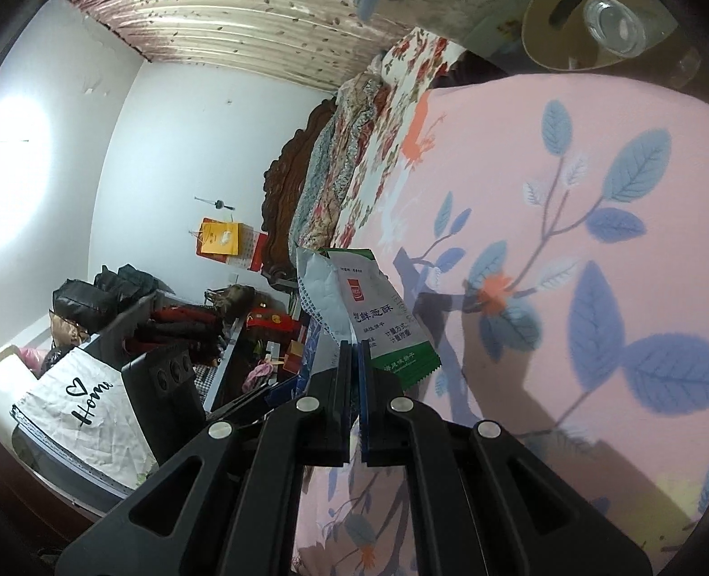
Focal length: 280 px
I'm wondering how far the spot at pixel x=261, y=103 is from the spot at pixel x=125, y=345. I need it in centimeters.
234.0

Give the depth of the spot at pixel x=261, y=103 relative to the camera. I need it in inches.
80.6

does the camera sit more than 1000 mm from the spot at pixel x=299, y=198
yes

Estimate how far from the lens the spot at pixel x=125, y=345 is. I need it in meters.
1.499

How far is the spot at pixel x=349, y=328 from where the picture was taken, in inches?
5.3

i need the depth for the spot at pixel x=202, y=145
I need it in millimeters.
2073

